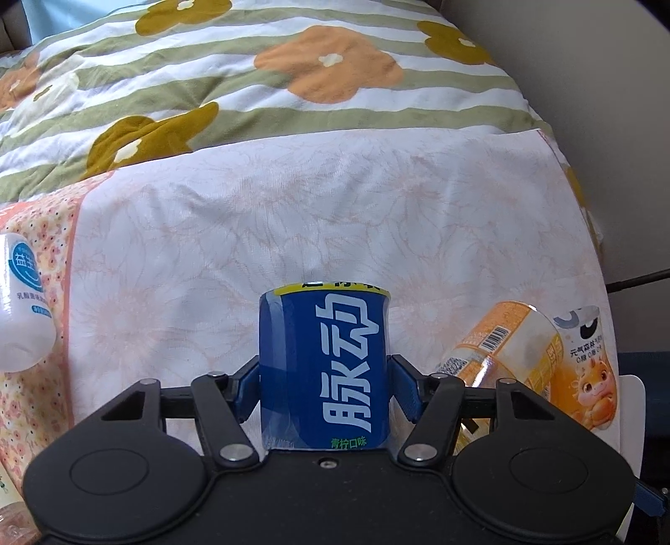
extra depth of the spot at (303,200) over the spot at (305,398): 9.3cm
how much farther the spot at (401,83) is than the spot at (243,396): 38.4cm
sensor-to-spot at (271,438) distance: 11.1cm
closest between the spot at (184,396) and the spot at (485,217): The spot at (184,396)
straight-line distance the spot at (184,396) to the spot at (401,83): 62.1cm
